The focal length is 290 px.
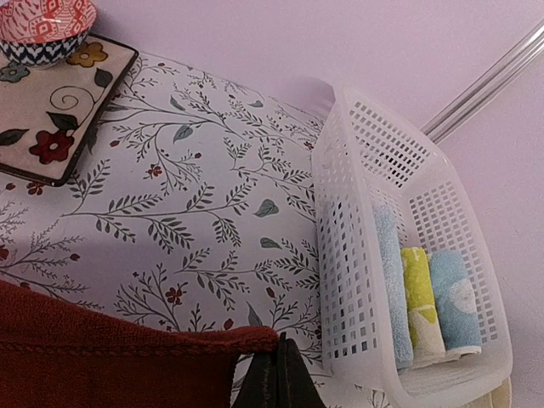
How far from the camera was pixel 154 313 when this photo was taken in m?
0.18

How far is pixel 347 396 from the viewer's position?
22.3cm

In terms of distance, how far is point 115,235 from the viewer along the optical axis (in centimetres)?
19.8

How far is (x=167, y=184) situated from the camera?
0.25 meters

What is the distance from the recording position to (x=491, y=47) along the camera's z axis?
1.066ft

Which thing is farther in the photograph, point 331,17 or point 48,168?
point 331,17

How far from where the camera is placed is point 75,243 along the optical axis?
6.93 inches

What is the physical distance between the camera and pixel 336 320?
21.8 cm

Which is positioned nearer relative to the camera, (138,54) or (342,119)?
(342,119)

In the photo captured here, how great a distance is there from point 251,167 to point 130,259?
0.540ft

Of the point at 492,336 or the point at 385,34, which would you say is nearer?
the point at 492,336

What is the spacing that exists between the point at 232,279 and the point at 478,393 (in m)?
0.24

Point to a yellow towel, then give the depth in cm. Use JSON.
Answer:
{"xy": [419, 297], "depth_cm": 26.3}

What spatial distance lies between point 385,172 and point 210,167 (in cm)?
27.2

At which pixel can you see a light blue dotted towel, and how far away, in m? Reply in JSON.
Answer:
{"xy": [452, 297], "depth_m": 0.279}

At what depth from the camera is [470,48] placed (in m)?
0.33

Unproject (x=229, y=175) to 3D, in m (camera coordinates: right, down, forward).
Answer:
(-0.044, -0.027, 0.290)

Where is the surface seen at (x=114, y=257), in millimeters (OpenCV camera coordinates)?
(-117, 41, 189)

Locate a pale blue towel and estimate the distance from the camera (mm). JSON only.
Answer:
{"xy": [393, 281], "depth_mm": 233}
